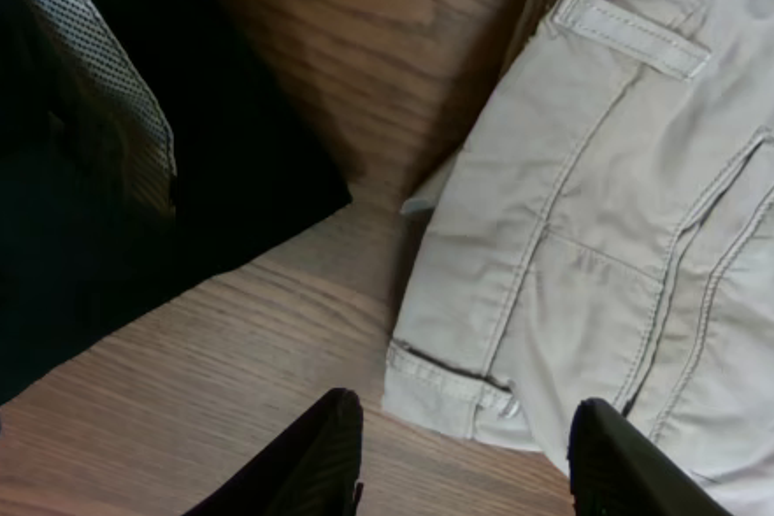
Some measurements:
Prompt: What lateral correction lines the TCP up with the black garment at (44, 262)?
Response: 0.129 meters to the left

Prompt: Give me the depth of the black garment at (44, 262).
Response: Roughly 0.172 meters

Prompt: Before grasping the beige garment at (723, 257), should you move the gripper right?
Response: Yep

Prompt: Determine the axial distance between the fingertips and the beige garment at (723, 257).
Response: Roughly 0.116 meters

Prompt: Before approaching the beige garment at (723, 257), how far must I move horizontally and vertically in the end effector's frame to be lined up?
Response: 0.096 meters to the right, 0.035 meters down

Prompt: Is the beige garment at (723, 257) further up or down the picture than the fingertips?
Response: Up

